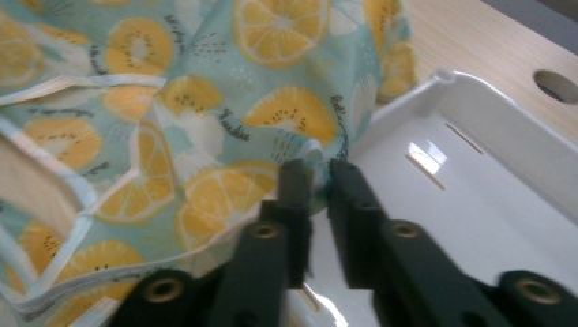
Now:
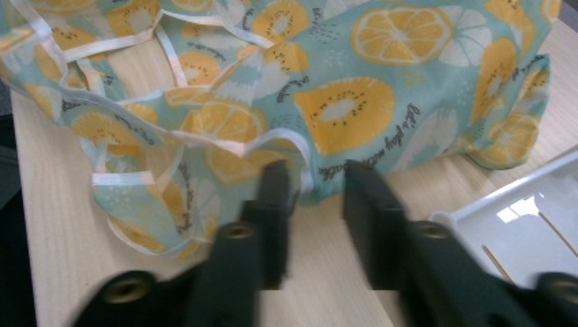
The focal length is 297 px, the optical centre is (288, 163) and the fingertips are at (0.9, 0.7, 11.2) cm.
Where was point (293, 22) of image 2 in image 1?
[152, 41]
